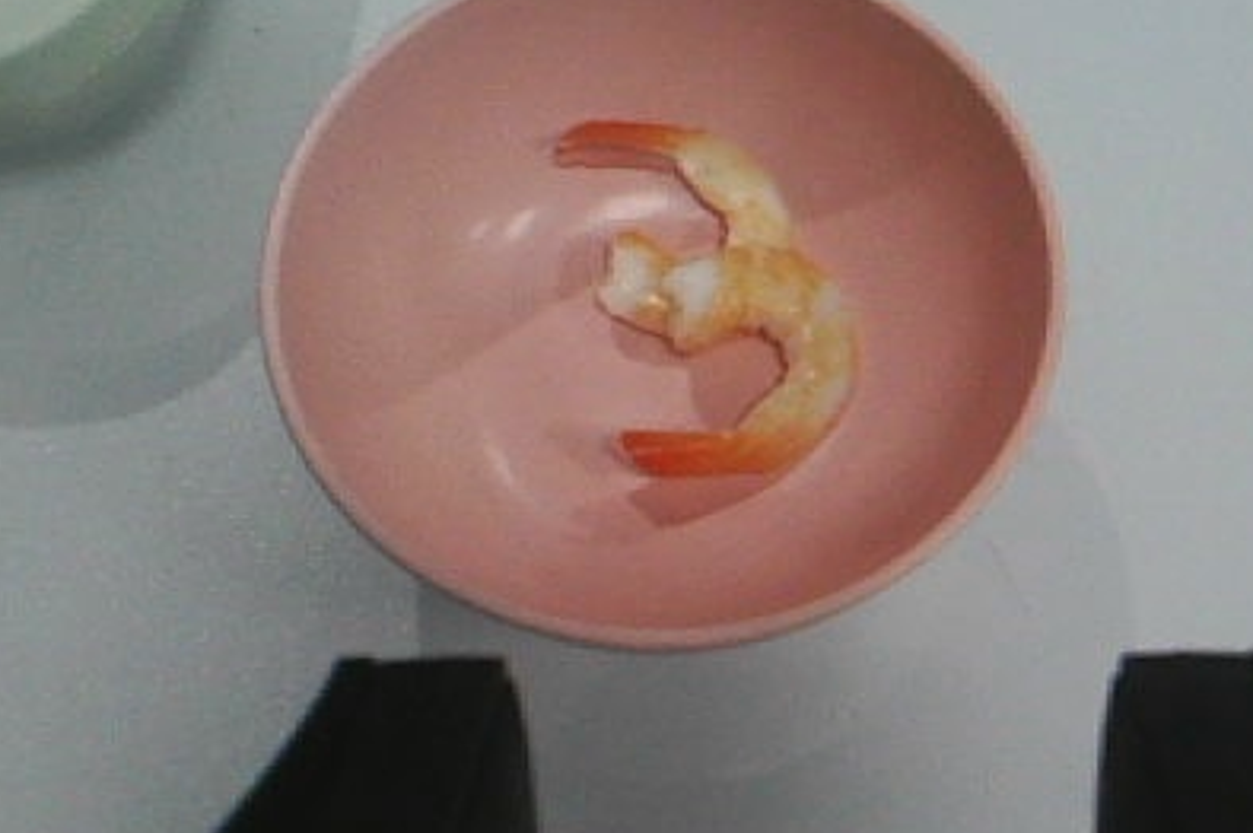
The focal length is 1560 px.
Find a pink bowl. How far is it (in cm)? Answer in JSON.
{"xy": [459, 386], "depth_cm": 30.7}
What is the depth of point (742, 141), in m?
0.32
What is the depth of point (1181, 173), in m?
0.35
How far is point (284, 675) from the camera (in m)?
0.29
